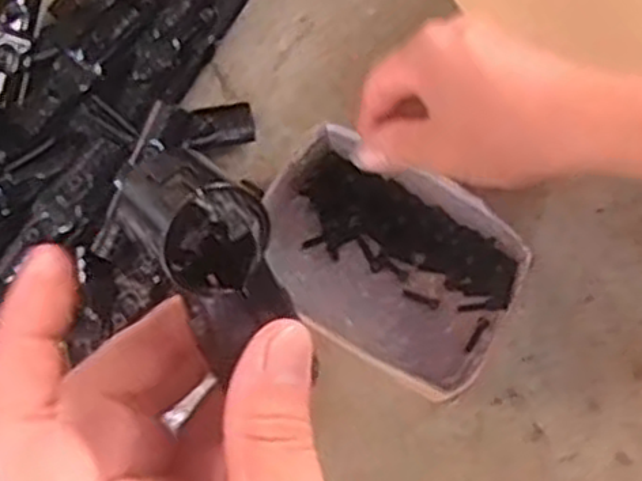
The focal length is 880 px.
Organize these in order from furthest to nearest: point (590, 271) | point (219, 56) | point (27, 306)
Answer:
point (219, 56) > point (590, 271) > point (27, 306)

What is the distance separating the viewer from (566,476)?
0.682m

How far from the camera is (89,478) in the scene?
239mm

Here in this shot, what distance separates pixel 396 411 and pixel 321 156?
0.214 metres

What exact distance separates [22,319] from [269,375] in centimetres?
6.7

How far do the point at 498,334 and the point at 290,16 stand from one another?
0.340 metres

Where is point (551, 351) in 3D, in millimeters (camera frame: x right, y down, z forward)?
(188, 91, 704)

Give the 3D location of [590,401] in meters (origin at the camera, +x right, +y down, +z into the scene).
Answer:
(0.217, 0.130, 0.691)

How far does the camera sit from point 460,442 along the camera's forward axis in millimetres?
692

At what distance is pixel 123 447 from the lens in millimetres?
265

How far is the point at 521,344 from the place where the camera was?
70.6 cm

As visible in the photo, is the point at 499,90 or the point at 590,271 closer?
the point at 499,90

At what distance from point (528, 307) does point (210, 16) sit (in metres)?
0.365

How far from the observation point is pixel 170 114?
712 millimetres

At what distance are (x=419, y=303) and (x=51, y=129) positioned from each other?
12.83 inches

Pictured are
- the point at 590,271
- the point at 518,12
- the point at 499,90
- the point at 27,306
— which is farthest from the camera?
the point at 590,271

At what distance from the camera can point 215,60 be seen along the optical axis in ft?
2.574

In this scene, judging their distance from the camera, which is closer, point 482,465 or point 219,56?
point 482,465

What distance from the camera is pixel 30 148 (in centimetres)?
72.5

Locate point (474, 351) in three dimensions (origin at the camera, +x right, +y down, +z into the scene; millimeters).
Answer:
(125, 90, 707)

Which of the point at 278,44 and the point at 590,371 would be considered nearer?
the point at 590,371

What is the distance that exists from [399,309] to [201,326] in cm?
45.6

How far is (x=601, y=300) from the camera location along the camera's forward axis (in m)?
0.708
